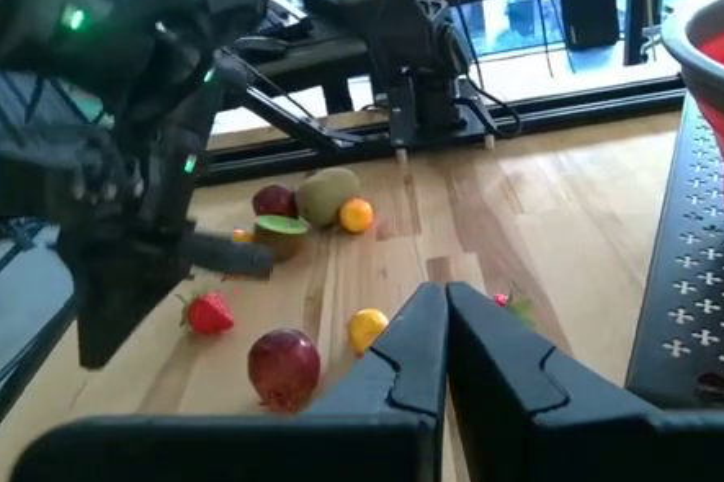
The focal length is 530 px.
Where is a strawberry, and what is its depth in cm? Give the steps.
Position in the image: (206, 314)
Edges: (183, 312), (229, 312)
Span in the image = 229 - 183 = 46 px
Physical span: about 3.6 cm
Distance from the camera = focal length * physical span / span in the image = 530 * 3.6 / 46 = 41.5 cm
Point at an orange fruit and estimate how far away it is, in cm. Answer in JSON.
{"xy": [355, 209], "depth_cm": 51.0}
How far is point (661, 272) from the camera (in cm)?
20.3
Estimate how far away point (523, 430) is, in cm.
5.9
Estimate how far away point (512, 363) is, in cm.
6.9
